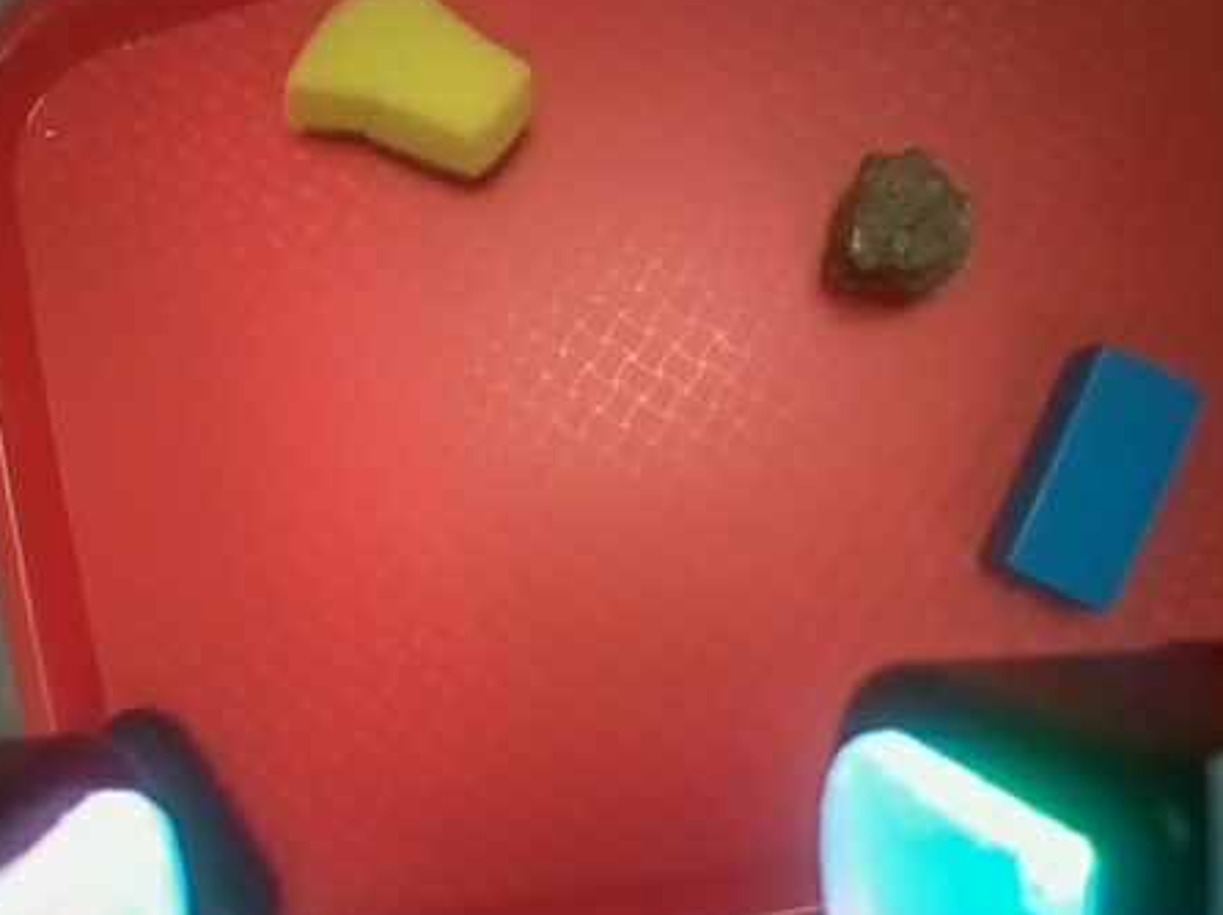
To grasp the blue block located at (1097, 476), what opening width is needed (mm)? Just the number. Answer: 33
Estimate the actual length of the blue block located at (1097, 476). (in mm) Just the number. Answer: 63
